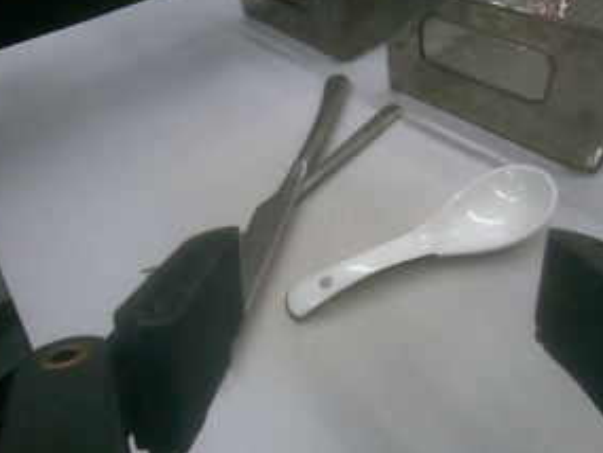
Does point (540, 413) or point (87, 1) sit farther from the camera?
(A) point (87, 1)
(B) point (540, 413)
A
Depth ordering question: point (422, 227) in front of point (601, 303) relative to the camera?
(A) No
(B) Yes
A
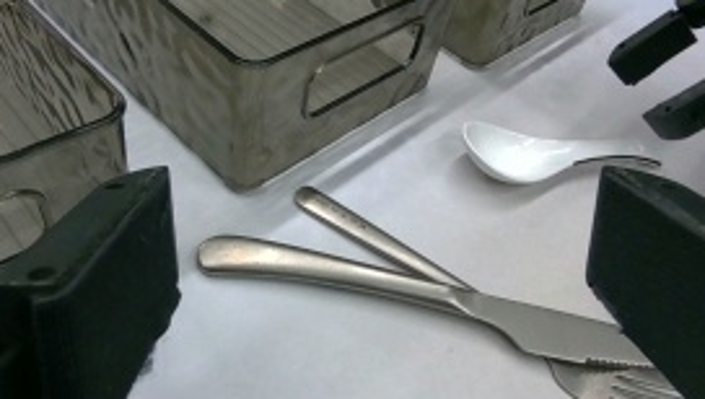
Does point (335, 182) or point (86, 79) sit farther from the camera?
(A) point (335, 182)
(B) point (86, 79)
A
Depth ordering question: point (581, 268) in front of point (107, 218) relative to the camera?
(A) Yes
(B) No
B
